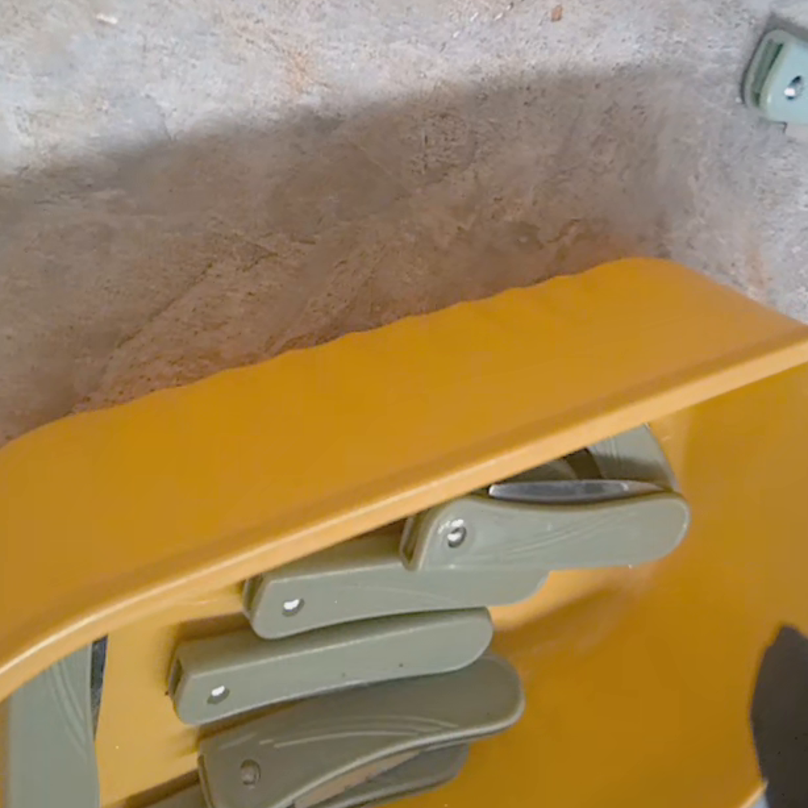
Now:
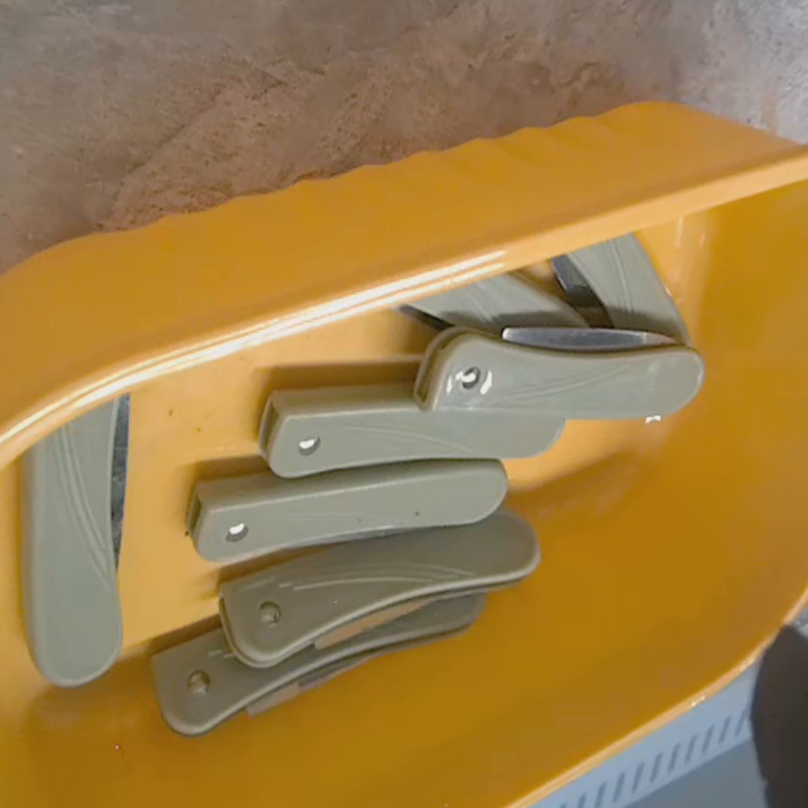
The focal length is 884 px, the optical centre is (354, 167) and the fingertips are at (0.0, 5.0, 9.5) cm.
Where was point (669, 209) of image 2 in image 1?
[662, 404]
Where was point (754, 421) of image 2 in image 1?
[740, 567]
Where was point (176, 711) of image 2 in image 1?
out of view
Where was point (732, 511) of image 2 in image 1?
[718, 656]
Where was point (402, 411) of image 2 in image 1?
[387, 568]
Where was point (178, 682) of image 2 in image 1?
out of view
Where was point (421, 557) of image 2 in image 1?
[405, 709]
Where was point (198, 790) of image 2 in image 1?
out of view
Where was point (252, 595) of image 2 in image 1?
[231, 753]
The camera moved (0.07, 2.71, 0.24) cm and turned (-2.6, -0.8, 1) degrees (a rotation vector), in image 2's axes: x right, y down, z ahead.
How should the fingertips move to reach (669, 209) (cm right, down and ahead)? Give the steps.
Same point in image 1: (662, 404)
Lens distortion: small, but non-square pixels can throw off triangulation
Estimated depth ≈ 16.7 cm
Right of the camera = (x - centre x) · depth / focal length = (669 - 354) · 16.7 / 884 = 6.0 cm
Down from the camera = (y - centre y) · depth / focal length = (209 - 167) · 16.7 / 884 = 0.8 cm
From the fingertips = (right, down, depth) - fingertips = (6.0, 0.8, 16.7) - (0.0, 5.0, 9.5) = (6.0, -4.2, 7.2) cm
Between the fingers? no
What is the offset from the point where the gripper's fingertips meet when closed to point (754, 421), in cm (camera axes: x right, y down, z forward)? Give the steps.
Same point in image 1: (740, 567)
Lens distortion: small, but non-square pixels can throw off triangulation
Estimated depth ≈ 26.5 cm
Right of the camera ≈ 12.1 cm
Down from the camera ≈ 7.1 cm
From the fingertips = (right, down, depth) - fingertips = (12.1, 7.1, 26.5) - (0.0, 5.0, 9.5) = (12.1, 2.1, 17.0) cm
Between the fingers? no
